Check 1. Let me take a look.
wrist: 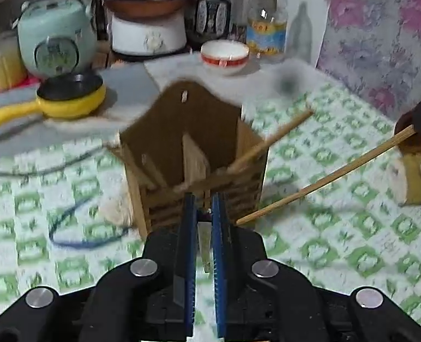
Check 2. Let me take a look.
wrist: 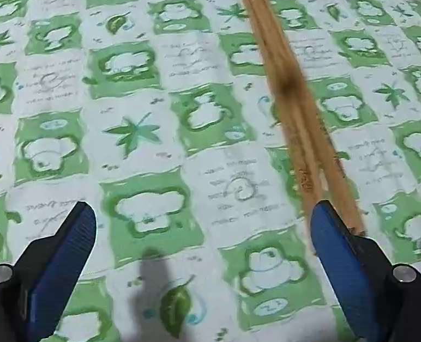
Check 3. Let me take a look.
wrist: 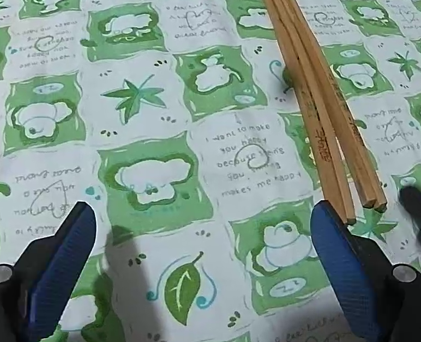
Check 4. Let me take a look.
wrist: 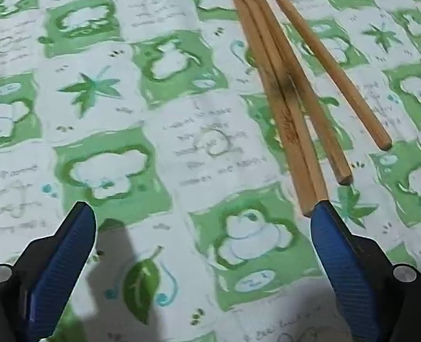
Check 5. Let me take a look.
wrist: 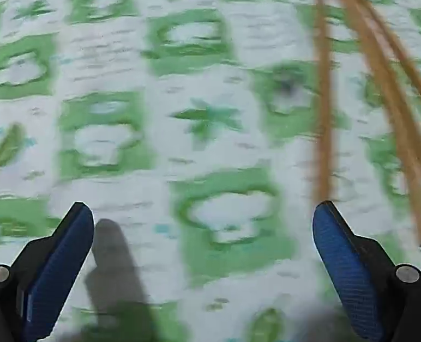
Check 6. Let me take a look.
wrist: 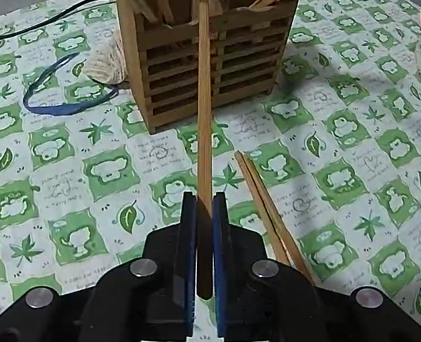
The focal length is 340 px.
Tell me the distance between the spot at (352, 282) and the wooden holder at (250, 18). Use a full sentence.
Taking depth into account, the spot at (352, 282) and the wooden holder at (250, 18) are 0.236 m apart.
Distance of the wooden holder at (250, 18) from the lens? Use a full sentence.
The depth of the wooden holder at (250, 18) is 0.250 m.
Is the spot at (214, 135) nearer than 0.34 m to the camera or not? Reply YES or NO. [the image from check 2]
YES.
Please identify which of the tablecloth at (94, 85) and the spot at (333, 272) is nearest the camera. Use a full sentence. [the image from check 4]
When the tablecloth at (94, 85) and the spot at (333, 272) are compared by distance to the camera, the closer is the spot at (333, 272).
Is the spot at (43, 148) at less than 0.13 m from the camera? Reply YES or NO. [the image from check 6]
NO.
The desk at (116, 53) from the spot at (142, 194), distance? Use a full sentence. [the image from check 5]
Measured in 3D, the distance from the desk at (116, 53) to the spot at (142, 194) is 0.079 m.
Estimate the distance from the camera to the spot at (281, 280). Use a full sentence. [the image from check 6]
In camera coordinates, the spot at (281, 280) has a depth of 0.080 m.
